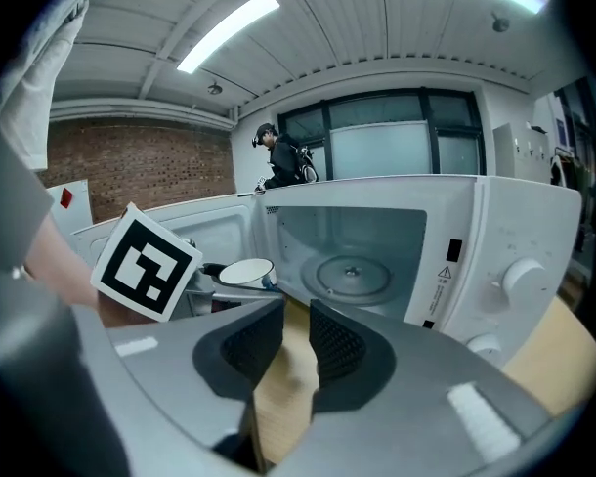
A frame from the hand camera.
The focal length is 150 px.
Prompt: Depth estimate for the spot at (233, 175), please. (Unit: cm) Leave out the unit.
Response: 303.9

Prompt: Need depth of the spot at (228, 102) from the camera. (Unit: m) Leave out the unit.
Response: 2.018

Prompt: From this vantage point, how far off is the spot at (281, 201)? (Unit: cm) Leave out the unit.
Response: 26.2

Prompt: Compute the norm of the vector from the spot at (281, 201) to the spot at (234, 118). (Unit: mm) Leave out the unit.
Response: 3417

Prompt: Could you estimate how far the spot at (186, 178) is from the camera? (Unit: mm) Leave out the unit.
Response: 2154

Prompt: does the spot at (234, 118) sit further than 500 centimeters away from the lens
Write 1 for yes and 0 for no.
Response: 0

